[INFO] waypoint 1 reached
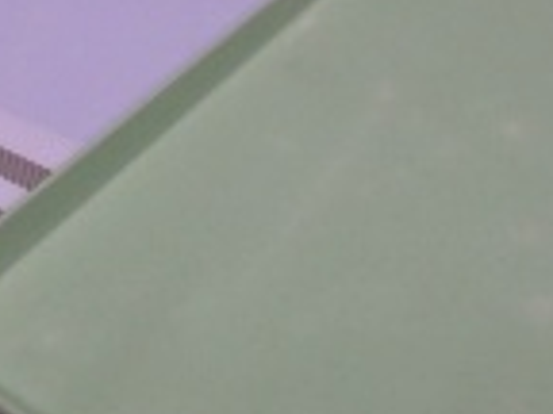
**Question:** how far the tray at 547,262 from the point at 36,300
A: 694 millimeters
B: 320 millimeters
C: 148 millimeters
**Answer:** C

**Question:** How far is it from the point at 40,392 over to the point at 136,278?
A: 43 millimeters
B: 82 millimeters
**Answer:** A

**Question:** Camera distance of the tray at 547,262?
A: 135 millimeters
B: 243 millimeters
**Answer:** B

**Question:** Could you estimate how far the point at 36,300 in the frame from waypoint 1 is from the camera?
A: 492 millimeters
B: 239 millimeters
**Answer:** B

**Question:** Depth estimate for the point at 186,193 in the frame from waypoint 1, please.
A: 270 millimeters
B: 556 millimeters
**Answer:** A

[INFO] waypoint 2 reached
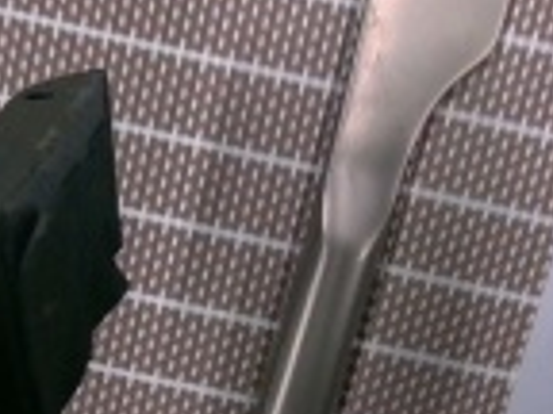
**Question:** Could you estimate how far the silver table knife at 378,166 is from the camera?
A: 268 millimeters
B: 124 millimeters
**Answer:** B

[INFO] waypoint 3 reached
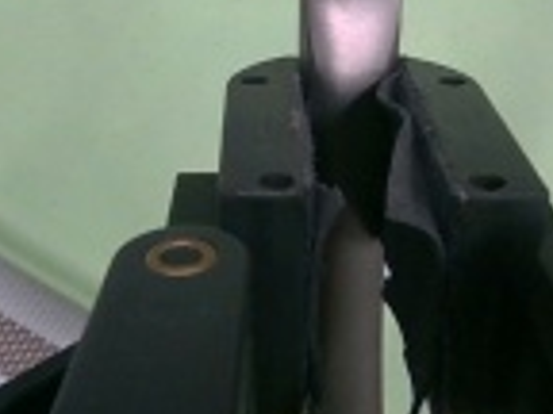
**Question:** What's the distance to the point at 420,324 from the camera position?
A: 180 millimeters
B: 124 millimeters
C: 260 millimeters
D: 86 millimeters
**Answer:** D

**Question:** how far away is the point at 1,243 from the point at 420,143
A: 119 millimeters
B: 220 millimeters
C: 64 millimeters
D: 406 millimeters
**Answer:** A

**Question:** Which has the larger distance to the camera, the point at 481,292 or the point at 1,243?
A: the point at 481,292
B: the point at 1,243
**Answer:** B

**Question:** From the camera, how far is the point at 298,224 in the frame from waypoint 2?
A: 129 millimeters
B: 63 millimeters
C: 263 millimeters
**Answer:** A

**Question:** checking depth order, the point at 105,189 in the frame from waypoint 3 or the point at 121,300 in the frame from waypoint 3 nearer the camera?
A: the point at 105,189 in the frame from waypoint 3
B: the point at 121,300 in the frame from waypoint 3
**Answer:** B

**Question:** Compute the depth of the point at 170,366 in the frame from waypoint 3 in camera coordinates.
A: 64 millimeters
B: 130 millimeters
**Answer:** A

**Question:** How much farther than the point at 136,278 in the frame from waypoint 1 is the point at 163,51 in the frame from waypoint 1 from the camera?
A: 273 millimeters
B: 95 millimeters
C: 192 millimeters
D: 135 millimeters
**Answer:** B

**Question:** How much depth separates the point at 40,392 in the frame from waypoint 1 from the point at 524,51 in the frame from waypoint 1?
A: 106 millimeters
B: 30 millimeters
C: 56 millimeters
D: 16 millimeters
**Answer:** A

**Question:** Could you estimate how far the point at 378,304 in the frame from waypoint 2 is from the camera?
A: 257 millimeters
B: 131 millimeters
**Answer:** B

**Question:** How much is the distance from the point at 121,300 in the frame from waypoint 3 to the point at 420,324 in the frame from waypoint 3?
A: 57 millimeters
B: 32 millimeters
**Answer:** B

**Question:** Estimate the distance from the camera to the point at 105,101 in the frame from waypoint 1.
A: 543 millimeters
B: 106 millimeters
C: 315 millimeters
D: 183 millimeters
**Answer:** C

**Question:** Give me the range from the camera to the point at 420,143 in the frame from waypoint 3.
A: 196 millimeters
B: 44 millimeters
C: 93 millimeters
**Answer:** C

